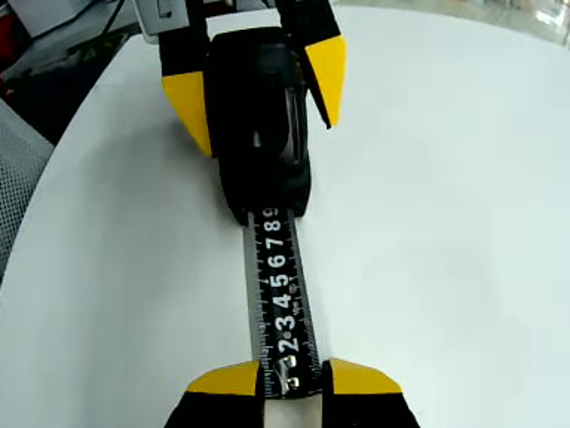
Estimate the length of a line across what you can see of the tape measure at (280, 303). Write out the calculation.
Physical span ≈ 2.3 cm
Edges: (255, 307), (307, 299)
Span in the image = √((307 − 255)² + (307 − 299)²) = 53 px
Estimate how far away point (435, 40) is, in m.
0.329
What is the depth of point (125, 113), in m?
0.250
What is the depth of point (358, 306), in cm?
14.4
